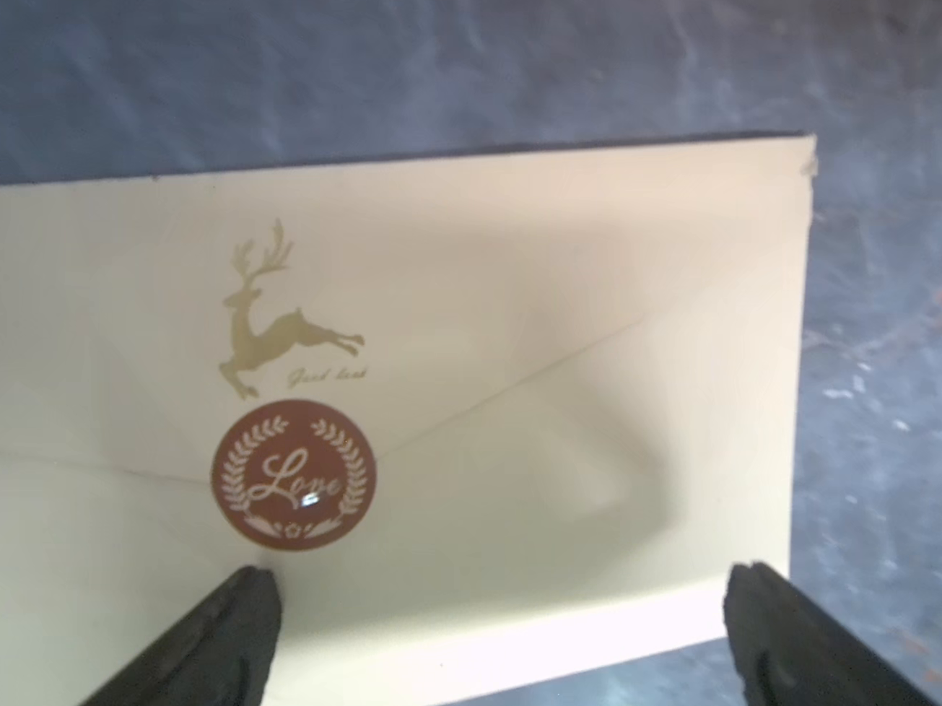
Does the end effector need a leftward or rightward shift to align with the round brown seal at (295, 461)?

Left!

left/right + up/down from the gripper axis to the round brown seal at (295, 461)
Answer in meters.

Left 0.040 meters and up 0.021 meters.

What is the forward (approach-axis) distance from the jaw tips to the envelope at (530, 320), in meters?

0.024 meters.

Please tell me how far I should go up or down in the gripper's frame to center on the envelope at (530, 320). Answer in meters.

Up 0.042 meters.

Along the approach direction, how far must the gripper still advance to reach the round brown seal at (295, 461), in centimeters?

Approximately 0.9 centimeters.

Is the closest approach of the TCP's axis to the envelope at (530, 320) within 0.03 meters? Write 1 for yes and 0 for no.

0

